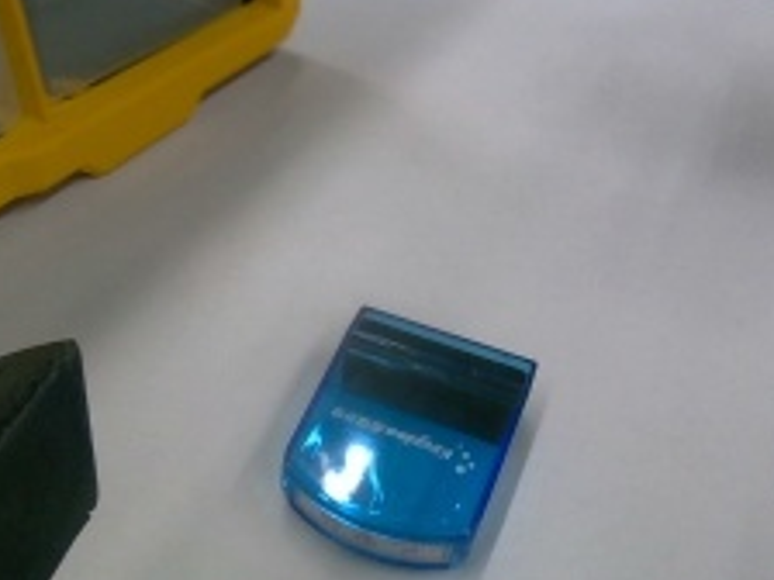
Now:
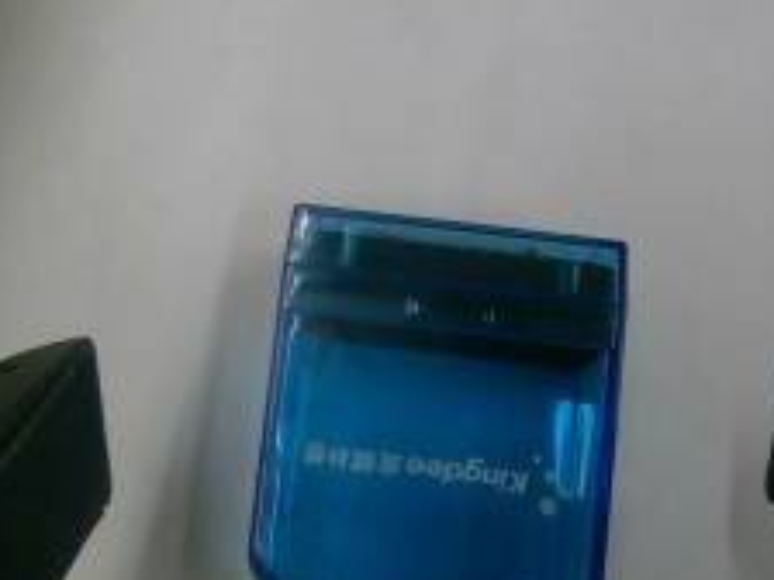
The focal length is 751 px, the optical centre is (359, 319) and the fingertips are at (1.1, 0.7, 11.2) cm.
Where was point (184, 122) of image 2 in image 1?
[310, 277]
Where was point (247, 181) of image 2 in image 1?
[336, 310]
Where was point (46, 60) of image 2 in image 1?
[246, 234]
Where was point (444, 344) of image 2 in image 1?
[423, 388]
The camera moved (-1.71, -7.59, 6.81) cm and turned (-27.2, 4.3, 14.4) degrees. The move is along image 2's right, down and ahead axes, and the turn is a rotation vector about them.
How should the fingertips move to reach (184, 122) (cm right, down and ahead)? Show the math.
Same point in image 1: (310, 277)
Lens distortion: small
With the camera's turn undone = (310, 277) rotated by (27.2, -4.3, -14.4) degrees = (180, -95)
Disparity in y = -95 - 122 = -217 px
Pixels from centre = -95 - 319 = -414 px
Depth = (focal length × move down - pixels from centre × move ahead) / disparity = (751 × (-7.59) - (-414) × 6.81) / (-217) = (-5700.09 - (-2819.34)) / (-217) = -2880.75 / (-217) = 13.3 cm
Right of the camera = (x - centre x) × depth / focal length = (184 - 359) × 13.3 / 751 = -3.1 cm
Down from the camera = (y - centre y) × depth / focal length = (122 - 319) × 13.3 / 751 = -3.5 cm
Offset = (right, down, depth) - fingertips = (-3.1, -3.5, 13.3) - (1.1, 0.7, 11.2) = (-4.2, -4.2, 2.1) cm
Would the fingertips close on that exact spot? no
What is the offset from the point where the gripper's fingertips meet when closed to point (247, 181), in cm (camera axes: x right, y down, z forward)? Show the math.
Same point in image 1: (336, 310)
Lens distortion: small
With the camera's turn undone = (336, 310) rotated by (27.2, -4.3, -14.4) degrees = (221, -60)
Disparity in y = -60 - 181 = -241 px
Pixels from centre = -60 - 319 = -379 px
Depth = (focal length × move down - pixels from centre × move ahead) / disparity = (751 × (-7.59) - (-379) × 6.81) / (-241) = (-5700.09 - (-2580.99)) / (-241) = -3119.1 / (-241) = 12.9 cm
Right of the camera = (x - centre x) × depth / focal length = (247 - 359) × 12.9 / 751 = -1.9 cm
Down from the camera = (y - centre y) × depth / focal length = (181 - 319) × 12.9 / 751 = -2.4 cm
Offset = (right, down, depth) - fingertips = (-1.9, -2.4, 12.9) - (1.1, 0.7, 11.2) = (-3.0, -3.1, 1.7) cm
Would the fingertips close on that exact spot? no
